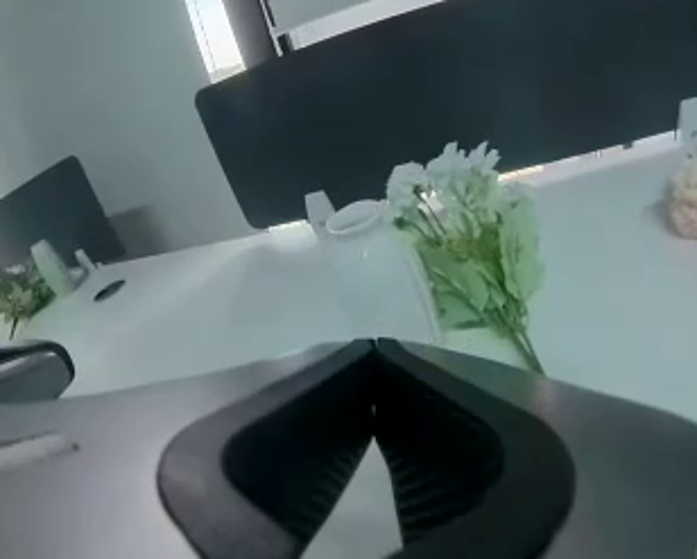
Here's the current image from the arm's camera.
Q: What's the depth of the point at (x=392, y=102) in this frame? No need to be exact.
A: It's roughly 38 cm from the lens.
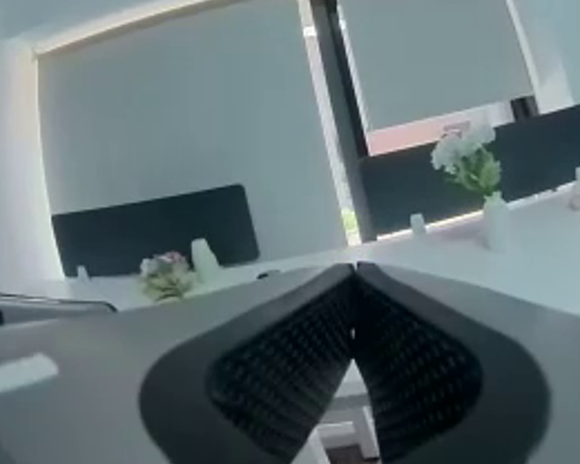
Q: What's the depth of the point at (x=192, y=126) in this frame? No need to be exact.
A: It's roughly 121 cm from the lens.
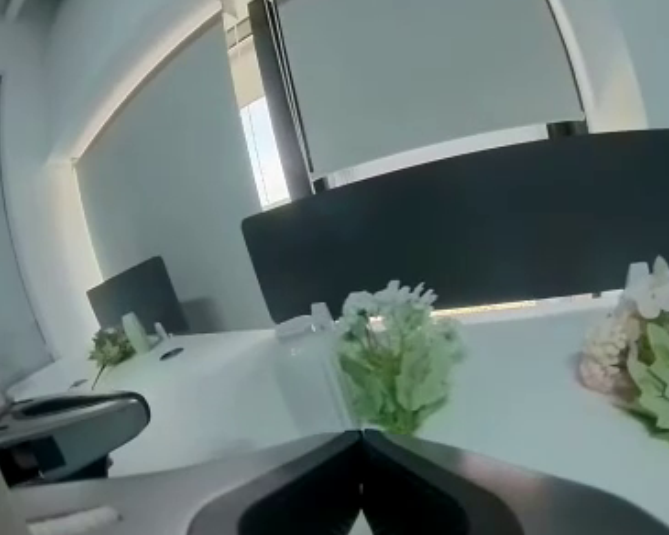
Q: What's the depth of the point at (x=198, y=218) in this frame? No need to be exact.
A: It's roughly 89 cm from the lens.
